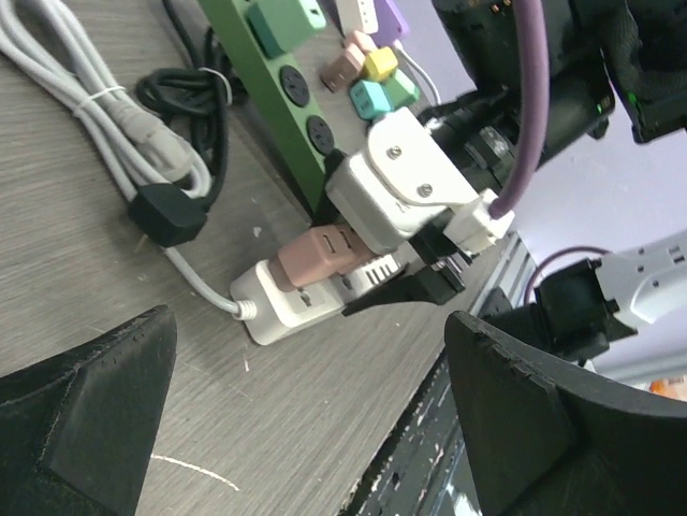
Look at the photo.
The camera is separated from pixel (399, 305) by 17.9 inches.
Between pixel (107, 324) and pixel (386, 486), the one that comes first in depth is pixel (107, 324).
The straight-line distance between pixel (386, 486) and pixel (516, 285) is 17.8 inches.
Pixel (107, 324) and pixel (399, 305) are 11.1 inches apart.
The nearer to the camera, of pixel (516, 285) and pixel (157, 446), is pixel (157, 446).
Relative to the camera, pixel (122, 316) sits at a depth of 9.8 inches.
distance from pixel (122, 316) to pixel (74, 413) is roughly 7.1 inches
